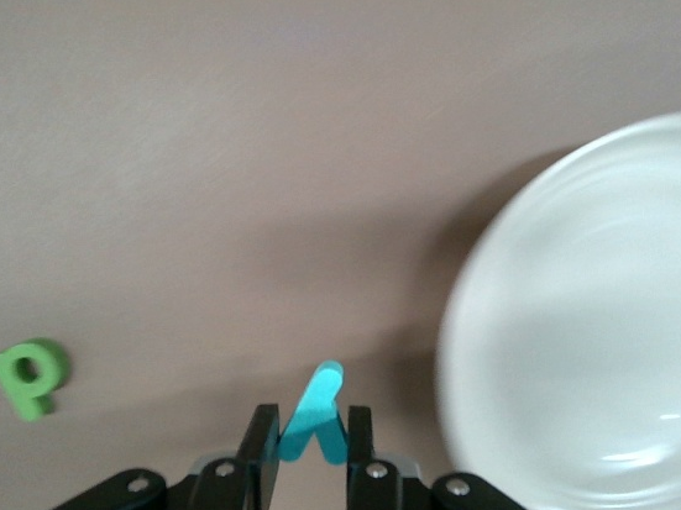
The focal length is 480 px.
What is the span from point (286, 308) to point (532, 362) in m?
0.11

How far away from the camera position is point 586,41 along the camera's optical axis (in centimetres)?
20.1

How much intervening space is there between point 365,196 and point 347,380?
83 mm

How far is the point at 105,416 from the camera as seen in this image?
213 mm

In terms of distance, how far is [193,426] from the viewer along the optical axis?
0.21m

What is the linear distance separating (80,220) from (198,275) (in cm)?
5.3

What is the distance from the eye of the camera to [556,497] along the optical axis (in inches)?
8.61

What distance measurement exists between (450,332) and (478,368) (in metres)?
0.03

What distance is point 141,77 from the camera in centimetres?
19.4

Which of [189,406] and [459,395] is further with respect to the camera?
[189,406]

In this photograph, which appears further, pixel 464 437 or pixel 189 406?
pixel 189 406

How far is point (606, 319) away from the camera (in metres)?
0.21

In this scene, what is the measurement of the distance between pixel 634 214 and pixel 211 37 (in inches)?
7.59

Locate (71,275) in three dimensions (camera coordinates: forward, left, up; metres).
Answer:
(0.203, 0.115, -0.009)

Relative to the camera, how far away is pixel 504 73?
0.20 meters

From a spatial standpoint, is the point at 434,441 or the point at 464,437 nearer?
the point at 464,437

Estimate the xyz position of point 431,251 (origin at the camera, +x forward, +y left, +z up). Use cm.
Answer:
(20.9, -4.0, 0.2)

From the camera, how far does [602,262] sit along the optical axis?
0.21 m

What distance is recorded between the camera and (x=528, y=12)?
19.8 centimetres

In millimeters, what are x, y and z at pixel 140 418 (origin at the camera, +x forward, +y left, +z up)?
(213, 90, -73)

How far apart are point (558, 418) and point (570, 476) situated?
3.1cm
